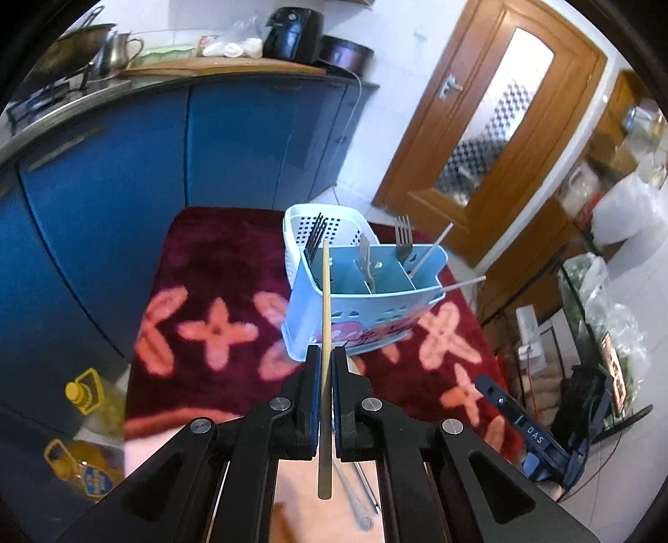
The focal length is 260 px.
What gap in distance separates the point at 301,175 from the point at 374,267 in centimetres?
101.7

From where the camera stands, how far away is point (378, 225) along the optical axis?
559 millimetres

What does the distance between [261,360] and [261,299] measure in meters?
0.092

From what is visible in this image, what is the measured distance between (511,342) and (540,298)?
383mm

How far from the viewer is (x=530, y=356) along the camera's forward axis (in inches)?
16.33

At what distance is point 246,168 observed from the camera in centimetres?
75.0

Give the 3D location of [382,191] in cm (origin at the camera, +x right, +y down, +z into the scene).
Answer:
(36.3, -63.2, 163.6)

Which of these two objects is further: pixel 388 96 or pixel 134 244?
pixel 388 96

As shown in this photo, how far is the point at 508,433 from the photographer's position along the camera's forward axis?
0.304 meters

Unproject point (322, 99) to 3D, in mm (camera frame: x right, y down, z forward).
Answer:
(-26, -757, 853)

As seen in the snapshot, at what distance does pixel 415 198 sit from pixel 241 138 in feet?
4.083

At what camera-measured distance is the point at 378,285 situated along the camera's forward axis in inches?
12.76

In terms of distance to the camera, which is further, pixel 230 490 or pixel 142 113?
pixel 142 113

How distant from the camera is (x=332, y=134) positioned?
115.6cm

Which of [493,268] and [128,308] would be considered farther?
[493,268]

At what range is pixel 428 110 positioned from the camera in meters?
1.154

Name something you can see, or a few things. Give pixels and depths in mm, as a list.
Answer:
- light blue utensil box [368, 309]: 247 mm
- wooden door [493, 125]: 1029 mm
- dark red flowered rug [208, 301]: 327 mm
- wooden chopstick [325, 326]: 132 mm

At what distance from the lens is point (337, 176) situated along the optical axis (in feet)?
5.510
